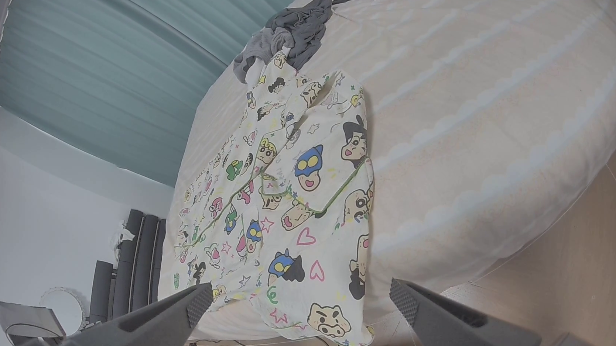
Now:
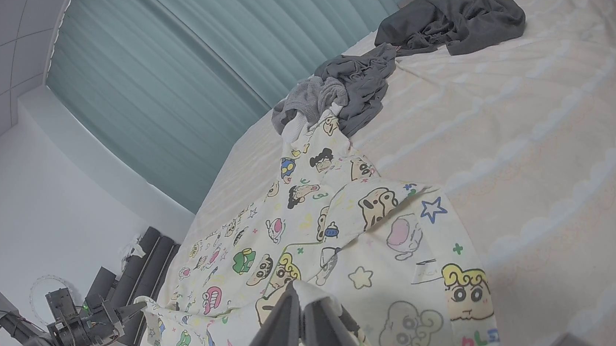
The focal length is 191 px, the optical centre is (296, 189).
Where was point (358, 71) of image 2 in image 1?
[300, 19]
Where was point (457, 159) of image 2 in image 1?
[363, 64]
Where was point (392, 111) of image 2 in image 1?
[327, 46]
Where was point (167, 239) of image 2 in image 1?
[151, 217]
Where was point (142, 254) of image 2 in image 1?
[131, 237]
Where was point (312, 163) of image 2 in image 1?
[271, 90]
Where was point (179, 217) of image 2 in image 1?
[158, 193]
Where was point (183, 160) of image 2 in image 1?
[149, 135]
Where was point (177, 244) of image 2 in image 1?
[162, 218]
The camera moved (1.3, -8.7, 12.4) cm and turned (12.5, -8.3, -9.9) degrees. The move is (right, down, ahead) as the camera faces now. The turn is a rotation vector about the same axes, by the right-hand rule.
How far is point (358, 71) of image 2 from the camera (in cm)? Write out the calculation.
Match in image 1: (300, 19)
Lens distortion: too large to triangulate
Estimated depth ≈ 35.8 cm
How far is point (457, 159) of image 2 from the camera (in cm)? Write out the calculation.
Match in image 1: (363, 64)
Lens distortion: too large to triangulate
Estimated depth ≈ 15.8 cm
